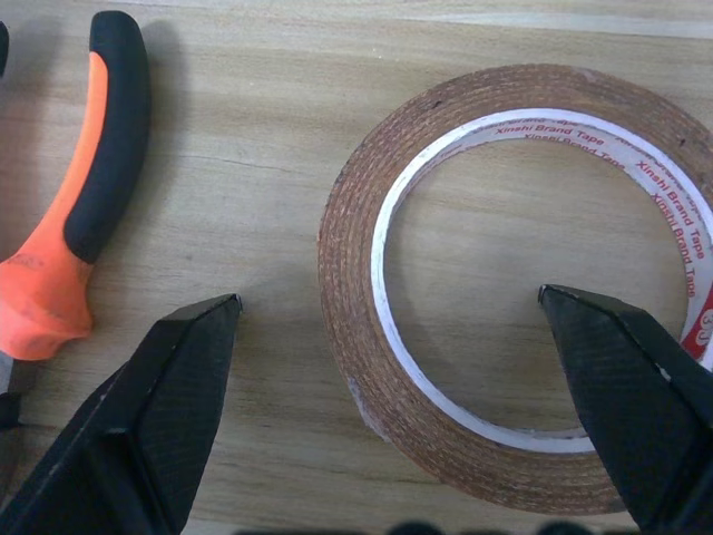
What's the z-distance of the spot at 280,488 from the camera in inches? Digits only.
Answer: 3.9
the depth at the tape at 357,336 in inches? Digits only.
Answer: 3.9
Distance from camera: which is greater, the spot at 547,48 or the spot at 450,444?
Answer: spot at 547,48
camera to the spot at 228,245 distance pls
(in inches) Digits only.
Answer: 4.5
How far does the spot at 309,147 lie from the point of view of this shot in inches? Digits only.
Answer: 4.7
